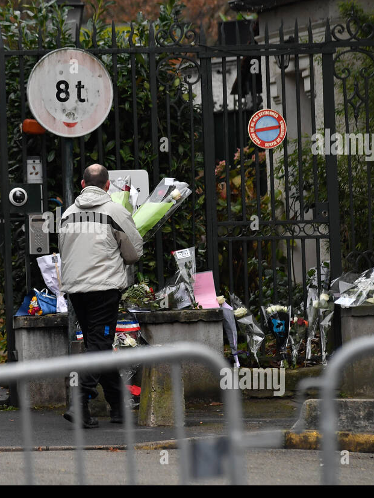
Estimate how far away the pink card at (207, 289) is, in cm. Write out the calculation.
Edge pixels: (201, 272), (208, 308)
Actual size ≈ 31.6 cm
Size in pixels = √((208 − 201)² + (308 − 272)²) = 37 px
Focal length ≈ 2050 px
Distance from the camera = focal length × actual size ÷ size in pixels = 2050 × 31.6 ÷ 37 = 1750.8 cm
